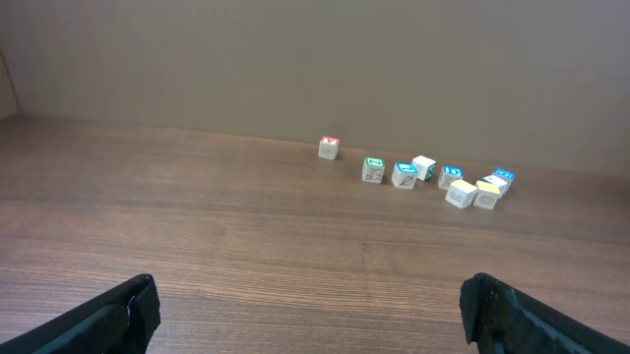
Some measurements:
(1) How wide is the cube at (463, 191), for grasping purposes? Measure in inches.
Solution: 1.5 inches
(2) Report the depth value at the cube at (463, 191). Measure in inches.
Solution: 18.6 inches
